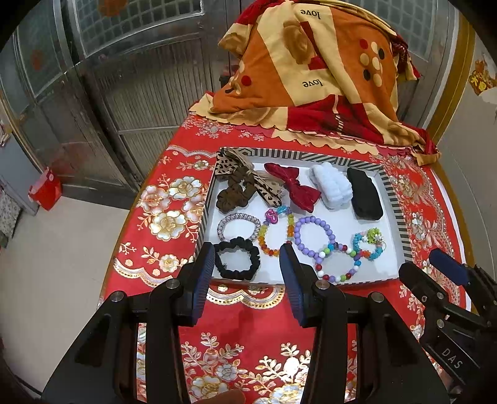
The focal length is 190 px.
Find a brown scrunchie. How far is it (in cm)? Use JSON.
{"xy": [233, 197], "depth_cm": 28.8}
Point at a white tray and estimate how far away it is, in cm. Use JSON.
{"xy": [344, 222], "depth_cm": 28.9}
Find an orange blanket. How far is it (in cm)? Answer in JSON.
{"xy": [321, 67], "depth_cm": 39.6}
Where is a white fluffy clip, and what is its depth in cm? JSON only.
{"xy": [335, 188], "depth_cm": 28.7}
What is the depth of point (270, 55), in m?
0.388
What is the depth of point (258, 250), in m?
0.258
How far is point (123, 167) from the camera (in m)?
1.087
